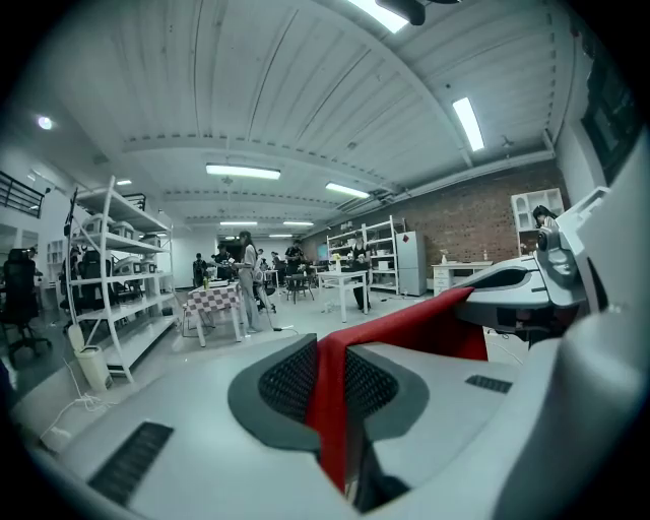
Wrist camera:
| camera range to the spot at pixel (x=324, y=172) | 311 cm |
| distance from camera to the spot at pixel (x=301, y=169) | 294 cm |
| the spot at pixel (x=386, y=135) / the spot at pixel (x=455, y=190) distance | 230 cm |
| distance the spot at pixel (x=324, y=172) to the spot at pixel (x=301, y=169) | 52 cm |
